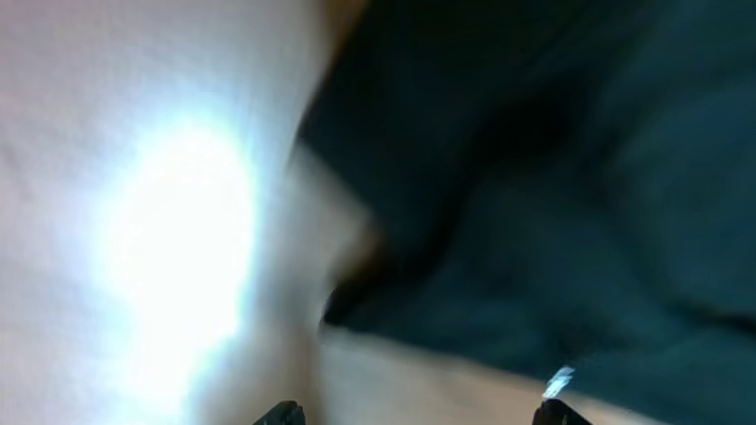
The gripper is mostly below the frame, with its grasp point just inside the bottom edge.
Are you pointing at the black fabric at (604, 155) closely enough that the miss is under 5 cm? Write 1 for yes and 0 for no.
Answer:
0
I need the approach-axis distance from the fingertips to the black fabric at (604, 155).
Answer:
Approximately 15.5 cm
